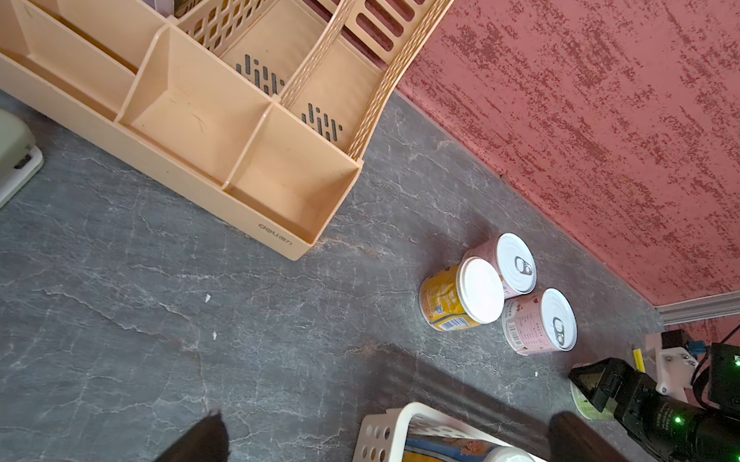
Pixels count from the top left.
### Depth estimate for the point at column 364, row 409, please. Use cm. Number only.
31.4

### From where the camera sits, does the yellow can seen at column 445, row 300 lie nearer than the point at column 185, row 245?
no

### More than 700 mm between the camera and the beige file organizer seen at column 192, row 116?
no

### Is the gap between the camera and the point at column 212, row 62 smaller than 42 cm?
yes

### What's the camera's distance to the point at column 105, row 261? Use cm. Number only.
25.7

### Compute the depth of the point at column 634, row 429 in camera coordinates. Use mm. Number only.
386

